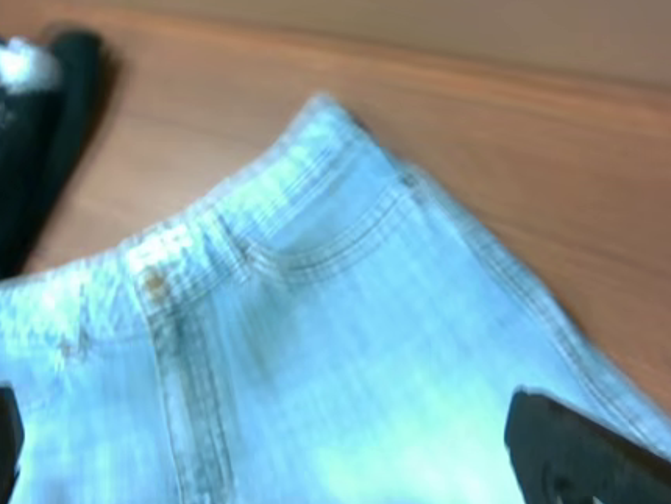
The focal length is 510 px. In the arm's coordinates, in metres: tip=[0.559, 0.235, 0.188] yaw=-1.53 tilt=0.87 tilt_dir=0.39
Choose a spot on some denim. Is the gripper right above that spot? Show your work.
Denim: pixel (276, 358)
Where the gripper would land: (418, 421)
Offset right in the image: about -0.082 m
Offset up in the image: about 0.036 m
Image right, in the arm's axes = (cos(yaw), sin(yaw)) = (cos(-1.53), sin(-1.53)) = (0.041, -0.999)
Image up, in the arm's axes = (-sin(yaw), cos(yaw)) = (0.999, 0.041)
Move = offset right * image right + offset up * image up = -0.082 * (0.041, -0.999) + 0.036 * (0.999, 0.041) = (0.033, 0.083) m
Target = tip + move = (0.559, 0.235) + (0.033, 0.083) = (0.592, 0.318) m
Distance to move = sqrt(0.033^2 + 0.083^2) = 0.089 m
Lined up (within 0.02 m)? 0.089 >= 0.02, so no
